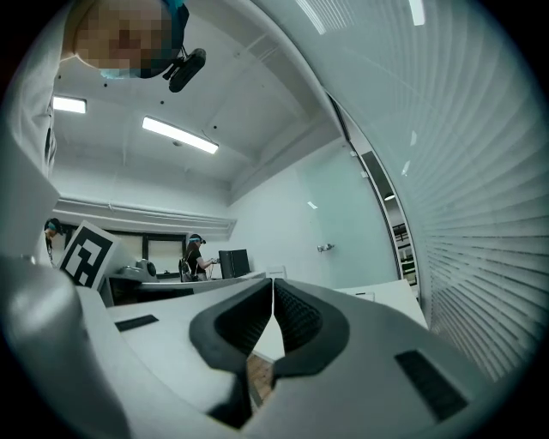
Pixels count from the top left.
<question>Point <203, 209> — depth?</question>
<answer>Maybe 274 centimetres.</answer>
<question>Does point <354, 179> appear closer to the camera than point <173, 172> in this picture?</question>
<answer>yep</answer>
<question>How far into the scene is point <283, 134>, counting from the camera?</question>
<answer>237 centimetres, roughly.</answer>
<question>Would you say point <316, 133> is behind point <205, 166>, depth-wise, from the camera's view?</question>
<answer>nope</answer>
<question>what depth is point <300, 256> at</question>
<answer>180 centimetres from the camera.</answer>
